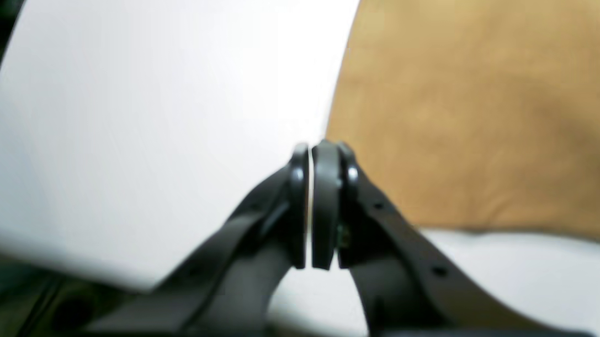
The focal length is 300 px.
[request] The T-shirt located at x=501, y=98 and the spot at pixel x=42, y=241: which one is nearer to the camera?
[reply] The T-shirt located at x=501, y=98.
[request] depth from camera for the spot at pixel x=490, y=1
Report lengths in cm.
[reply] 20.1 cm.
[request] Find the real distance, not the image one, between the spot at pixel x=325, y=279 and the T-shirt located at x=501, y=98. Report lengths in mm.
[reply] 167 mm.
